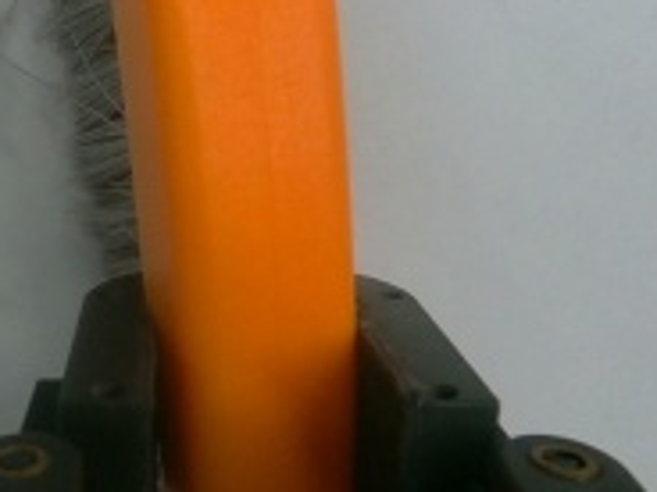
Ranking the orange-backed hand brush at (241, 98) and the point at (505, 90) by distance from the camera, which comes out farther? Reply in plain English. The point at (505, 90) is farther.
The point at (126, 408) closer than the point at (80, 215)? Yes
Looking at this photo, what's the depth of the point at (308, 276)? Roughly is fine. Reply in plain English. I'd estimate 86 millimeters.
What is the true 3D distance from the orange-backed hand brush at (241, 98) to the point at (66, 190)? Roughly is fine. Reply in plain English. ~81 millimeters
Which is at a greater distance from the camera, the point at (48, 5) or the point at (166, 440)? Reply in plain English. The point at (48, 5) is farther.
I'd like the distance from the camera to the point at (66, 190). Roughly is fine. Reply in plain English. 150 millimeters, roughly.
